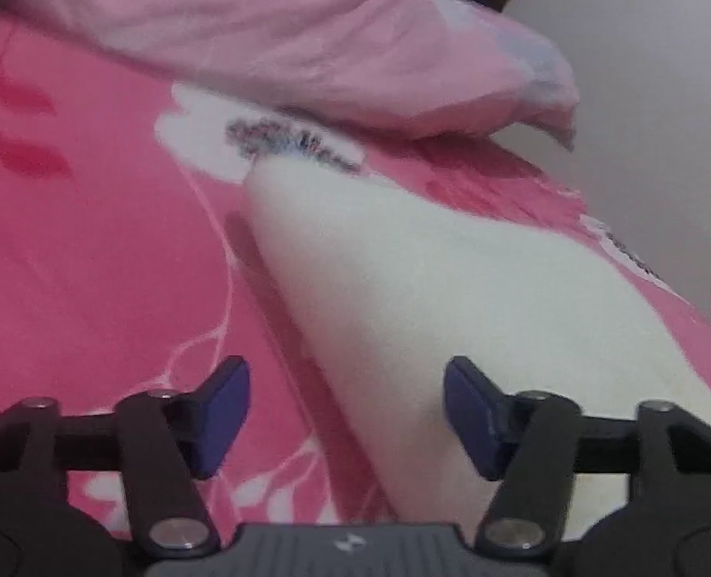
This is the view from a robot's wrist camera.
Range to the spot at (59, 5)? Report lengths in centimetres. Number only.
41

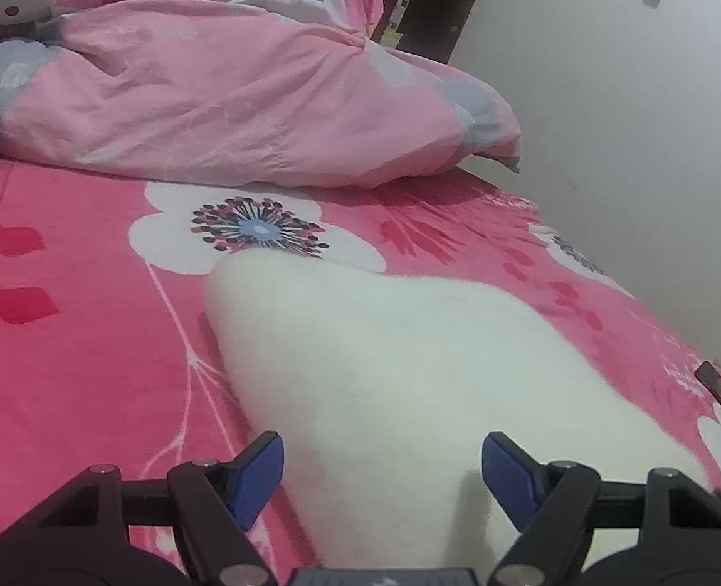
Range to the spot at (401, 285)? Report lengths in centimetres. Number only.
31

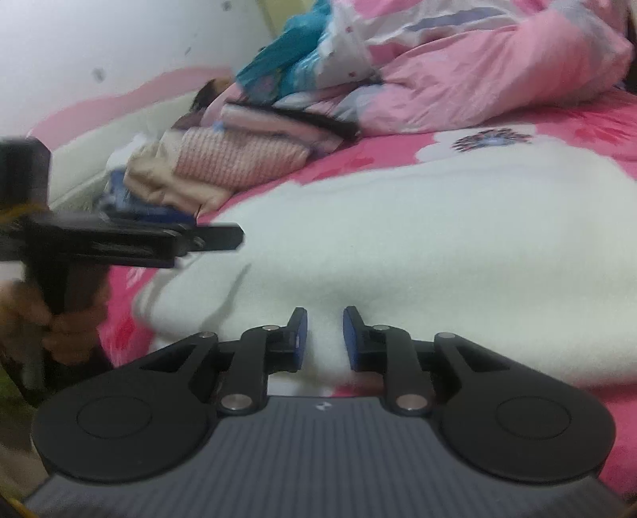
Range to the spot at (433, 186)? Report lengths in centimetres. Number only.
23

